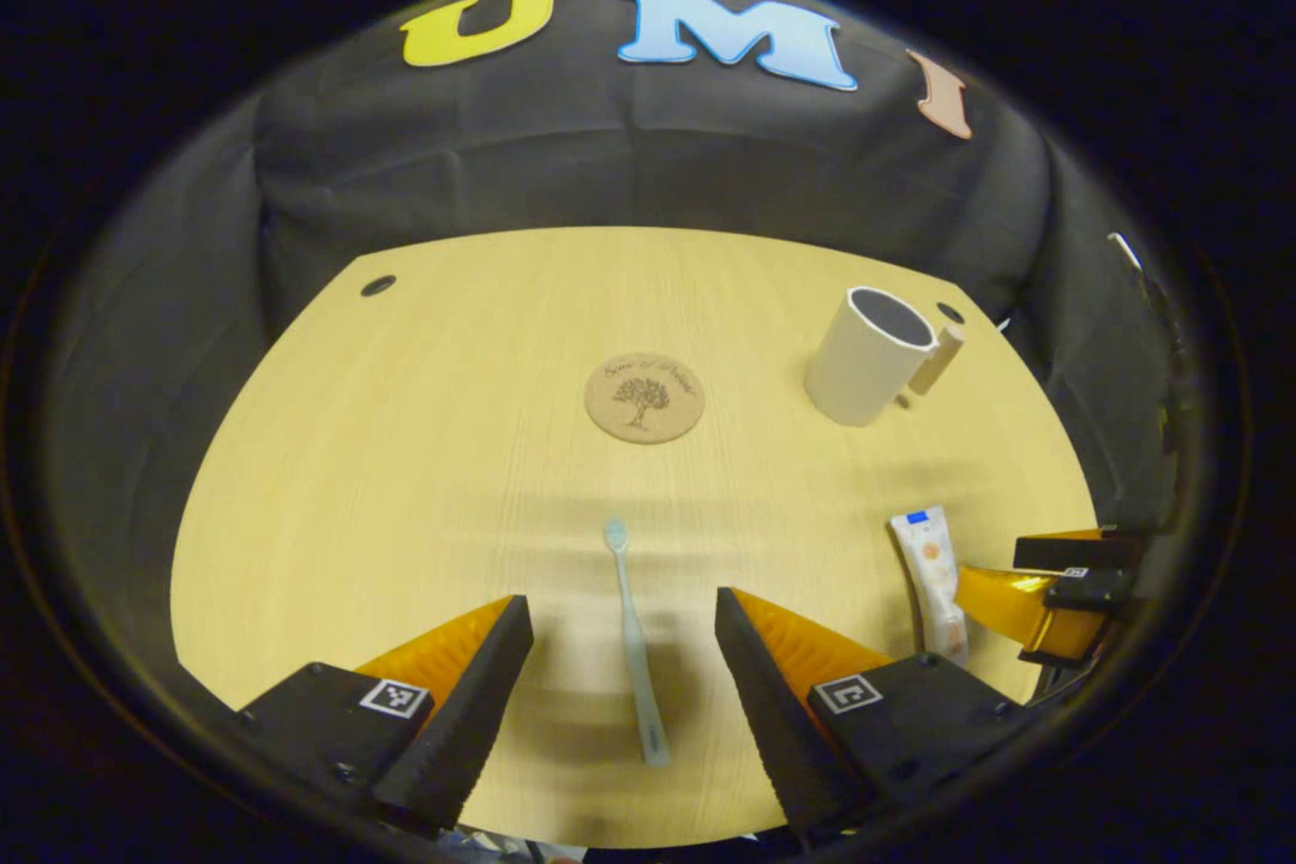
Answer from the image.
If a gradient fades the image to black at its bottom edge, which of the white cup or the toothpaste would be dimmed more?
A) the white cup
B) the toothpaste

B

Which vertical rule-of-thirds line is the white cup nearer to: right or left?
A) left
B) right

B

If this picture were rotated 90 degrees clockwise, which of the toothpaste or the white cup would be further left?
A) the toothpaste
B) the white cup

A

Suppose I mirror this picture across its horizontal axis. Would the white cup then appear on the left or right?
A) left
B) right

B

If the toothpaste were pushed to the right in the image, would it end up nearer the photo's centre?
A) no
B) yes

A

